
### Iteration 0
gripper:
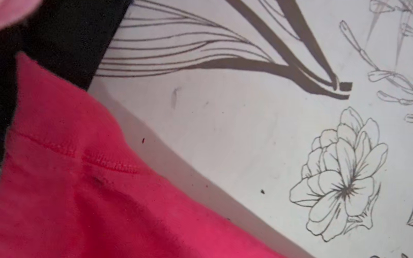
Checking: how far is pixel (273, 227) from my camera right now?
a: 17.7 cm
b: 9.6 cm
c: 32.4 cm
a: 17.7 cm

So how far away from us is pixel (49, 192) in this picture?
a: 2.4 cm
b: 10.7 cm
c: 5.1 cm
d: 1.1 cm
b: 10.7 cm


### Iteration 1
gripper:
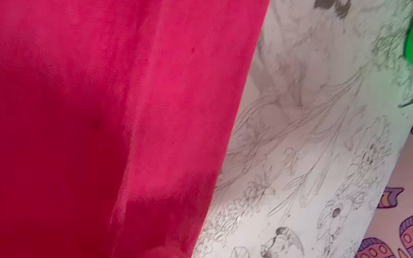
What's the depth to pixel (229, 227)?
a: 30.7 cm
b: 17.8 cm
a: 30.7 cm

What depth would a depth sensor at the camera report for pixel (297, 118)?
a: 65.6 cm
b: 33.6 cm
b: 33.6 cm

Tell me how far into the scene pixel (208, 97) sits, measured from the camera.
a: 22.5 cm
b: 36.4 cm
a: 22.5 cm

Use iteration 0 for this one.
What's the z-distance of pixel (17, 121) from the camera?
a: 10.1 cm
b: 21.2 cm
a: 10.1 cm

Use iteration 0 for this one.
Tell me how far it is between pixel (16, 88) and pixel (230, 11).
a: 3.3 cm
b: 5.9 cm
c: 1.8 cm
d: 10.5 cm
d: 10.5 cm

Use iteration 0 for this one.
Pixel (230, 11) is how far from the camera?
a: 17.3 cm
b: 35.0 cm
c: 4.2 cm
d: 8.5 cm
a: 17.3 cm

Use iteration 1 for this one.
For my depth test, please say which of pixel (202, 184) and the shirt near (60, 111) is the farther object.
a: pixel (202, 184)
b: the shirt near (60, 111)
a: pixel (202, 184)

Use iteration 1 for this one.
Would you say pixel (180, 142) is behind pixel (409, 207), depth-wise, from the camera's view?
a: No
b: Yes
a: No

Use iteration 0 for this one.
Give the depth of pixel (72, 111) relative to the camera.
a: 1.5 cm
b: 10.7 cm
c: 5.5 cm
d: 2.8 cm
b: 10.7 cm

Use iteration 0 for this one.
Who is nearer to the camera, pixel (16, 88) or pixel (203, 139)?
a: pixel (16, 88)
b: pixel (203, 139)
a: pixel (16, 88)

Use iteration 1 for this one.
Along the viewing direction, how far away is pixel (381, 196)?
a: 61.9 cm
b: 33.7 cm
a: 61.9 cm

